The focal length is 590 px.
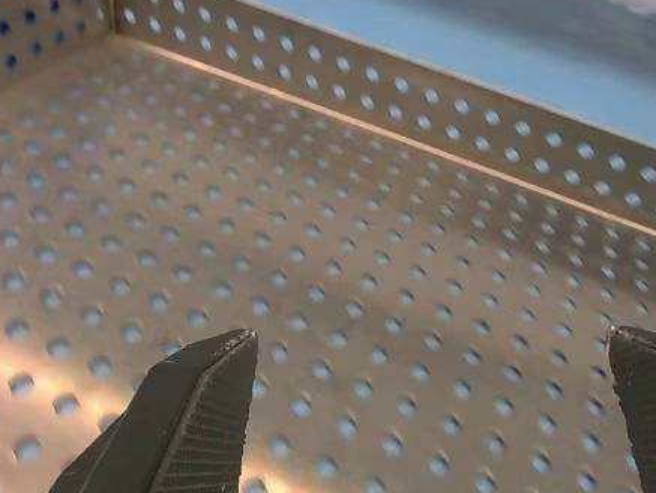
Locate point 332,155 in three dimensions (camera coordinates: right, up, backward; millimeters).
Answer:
(2, 46, -302)

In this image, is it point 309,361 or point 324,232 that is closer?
point 309,361

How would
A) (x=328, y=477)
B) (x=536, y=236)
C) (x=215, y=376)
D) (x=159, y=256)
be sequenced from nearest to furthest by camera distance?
(x=215, y=376), (x=328, y=477), (x=159, y=256), (x=536, y=236)

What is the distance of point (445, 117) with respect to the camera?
12.11 inches

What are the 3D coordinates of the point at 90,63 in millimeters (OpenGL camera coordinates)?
(-126, 97, -326)

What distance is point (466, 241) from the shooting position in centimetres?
27.3

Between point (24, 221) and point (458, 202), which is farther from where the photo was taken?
point (458, 202)

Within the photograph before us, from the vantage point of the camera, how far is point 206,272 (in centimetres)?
23.2

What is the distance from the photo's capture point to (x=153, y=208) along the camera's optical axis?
0.253 meters

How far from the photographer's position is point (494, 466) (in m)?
0.190

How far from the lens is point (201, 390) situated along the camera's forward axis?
0.076m

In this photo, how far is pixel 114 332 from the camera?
0.206 meters

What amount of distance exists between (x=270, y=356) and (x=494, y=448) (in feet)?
0.276

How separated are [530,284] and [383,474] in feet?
0.389

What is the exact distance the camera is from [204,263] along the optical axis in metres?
0.235

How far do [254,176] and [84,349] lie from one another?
11.4 centimetres

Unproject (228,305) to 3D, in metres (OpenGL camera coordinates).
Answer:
(-0.037, -0.022, -0.222)

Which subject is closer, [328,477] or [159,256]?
[328,477]

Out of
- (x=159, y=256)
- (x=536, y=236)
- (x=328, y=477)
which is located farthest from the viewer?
(x=536, y=236)

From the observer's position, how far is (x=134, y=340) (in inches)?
8.07

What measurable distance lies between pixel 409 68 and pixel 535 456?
19.3 cm

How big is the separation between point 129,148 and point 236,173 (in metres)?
0.050

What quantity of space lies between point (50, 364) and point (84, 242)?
0.185 ft
